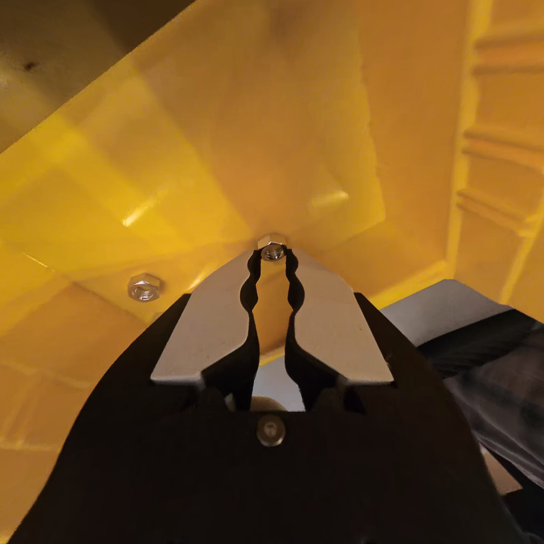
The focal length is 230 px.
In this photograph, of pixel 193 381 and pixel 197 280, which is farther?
pixel 197 280

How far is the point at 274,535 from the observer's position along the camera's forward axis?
37 millimetres

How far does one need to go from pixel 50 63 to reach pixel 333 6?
95 mm

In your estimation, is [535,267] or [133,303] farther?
[133,303]

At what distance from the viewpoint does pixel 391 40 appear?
0.247 feet

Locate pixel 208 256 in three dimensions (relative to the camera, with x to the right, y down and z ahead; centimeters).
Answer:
(-3.7, -0.9, 13.2)

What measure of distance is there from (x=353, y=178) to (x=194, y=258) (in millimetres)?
98

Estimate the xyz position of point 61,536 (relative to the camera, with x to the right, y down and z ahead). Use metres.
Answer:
(-0.034, 0.043, 0.037)

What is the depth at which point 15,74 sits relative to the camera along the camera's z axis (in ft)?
0.24

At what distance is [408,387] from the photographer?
61 mm

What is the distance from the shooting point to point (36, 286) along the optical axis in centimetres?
11.6

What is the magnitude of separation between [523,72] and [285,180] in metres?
0.08

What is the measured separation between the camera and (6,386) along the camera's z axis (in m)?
0.09

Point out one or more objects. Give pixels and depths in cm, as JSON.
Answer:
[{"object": "shiny nut", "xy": [272, 250], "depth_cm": 13.3}, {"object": "yellow bin", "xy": [206, 132], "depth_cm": 9.4}]

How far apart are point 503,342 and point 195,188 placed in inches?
16.72

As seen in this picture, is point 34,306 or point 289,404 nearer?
point 34,306

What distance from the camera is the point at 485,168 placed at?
7.3 centimetres

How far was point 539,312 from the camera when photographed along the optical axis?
0.09 meters
